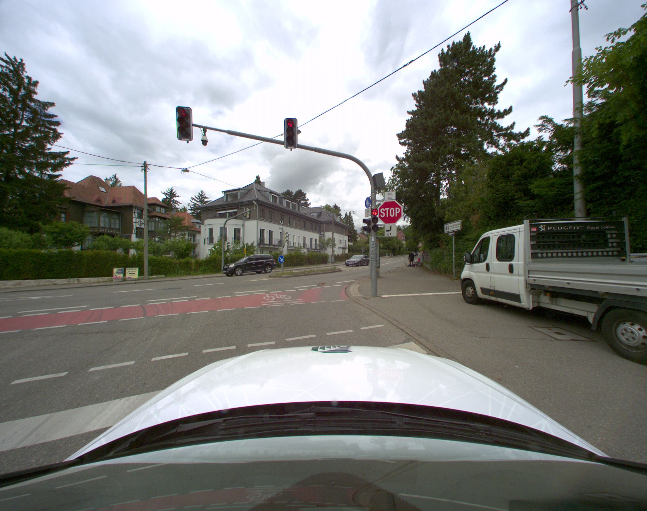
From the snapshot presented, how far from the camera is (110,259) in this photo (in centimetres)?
2043

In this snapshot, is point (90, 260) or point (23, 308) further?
point (90, 260)

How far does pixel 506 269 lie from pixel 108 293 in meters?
15.3

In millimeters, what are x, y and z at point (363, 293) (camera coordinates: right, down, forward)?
(1406, 1572, 9744)

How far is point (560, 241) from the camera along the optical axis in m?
5.21

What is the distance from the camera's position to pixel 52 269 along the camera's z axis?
18653 millimetres

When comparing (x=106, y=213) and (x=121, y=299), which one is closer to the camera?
(x=121, y=299)

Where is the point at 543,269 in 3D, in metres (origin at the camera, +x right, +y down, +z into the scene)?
(4.13, 0.29, 4.64)

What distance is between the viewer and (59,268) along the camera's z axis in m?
18.8

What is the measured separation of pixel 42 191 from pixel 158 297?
3388 cm

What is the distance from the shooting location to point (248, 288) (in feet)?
37.6

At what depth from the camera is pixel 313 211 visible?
66015 mm

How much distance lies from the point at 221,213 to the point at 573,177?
4040 cm

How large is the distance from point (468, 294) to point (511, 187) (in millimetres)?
4494

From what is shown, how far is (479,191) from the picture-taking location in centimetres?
1217

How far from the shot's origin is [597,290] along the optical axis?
145 inches

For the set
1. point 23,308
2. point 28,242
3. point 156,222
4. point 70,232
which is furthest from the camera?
point 156,222

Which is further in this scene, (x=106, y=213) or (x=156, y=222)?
(x=156, y=222)

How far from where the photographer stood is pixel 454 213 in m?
15.7

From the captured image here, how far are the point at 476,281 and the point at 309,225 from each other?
44.6 m

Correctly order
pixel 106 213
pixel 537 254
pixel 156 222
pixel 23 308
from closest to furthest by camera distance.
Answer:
1. pixel 537 254
2. pixel 23 308
3. pixel 106 213
4. pixel 156 222

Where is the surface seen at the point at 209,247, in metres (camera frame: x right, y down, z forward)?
(-17.33, -0.99, 35.39)

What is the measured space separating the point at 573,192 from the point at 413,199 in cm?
1154
